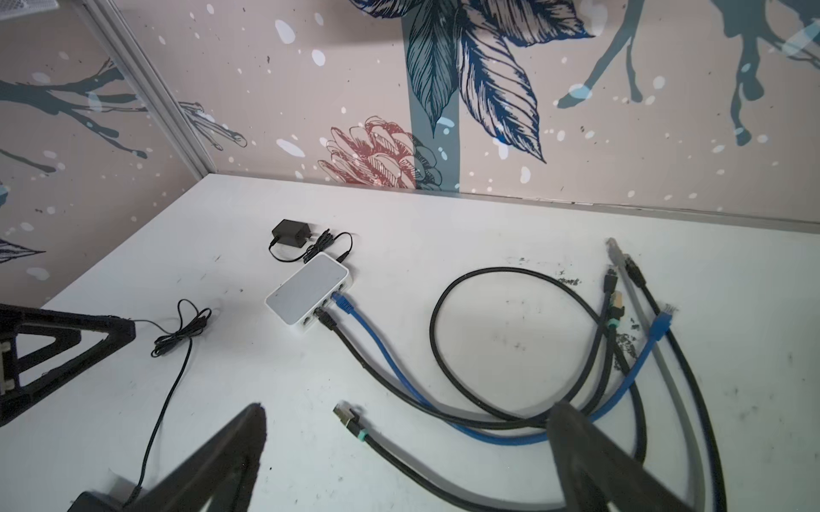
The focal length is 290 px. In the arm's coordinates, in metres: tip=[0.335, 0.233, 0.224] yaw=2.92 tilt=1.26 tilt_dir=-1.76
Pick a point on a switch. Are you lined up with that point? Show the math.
Switch: pixel (308, 290)
Spot straight below the gripper: (430, 504)
Offset right in the image ~ -0.149 m
Offset up in the image ~ 0.212 m
Image right, in the arm's axes = (cos(yaw), sin(yaw)) = (cos(2.92), sin(2.92)) = (-0.976, 0.220)
Image up, in the arm's axes = (-sin(yaw), cos(yaw)) = (-0.220, -0.976)
Move = offset right * image right + offset up * image up = -0.149 * (-0.976, 0.220) + 0.212 * (-0.220, -0.976) = (0.099, -0.240) m
Target = tip + move = (0.335, 0.233) + (0.099, -0.240) = (0.434, -0.007) m
Distance to move = sqrt(0.099**2 + (-0.240)**2) = 0.260 m
Lined up (within 0.02 m)? 0.260 >= 0.02, so no
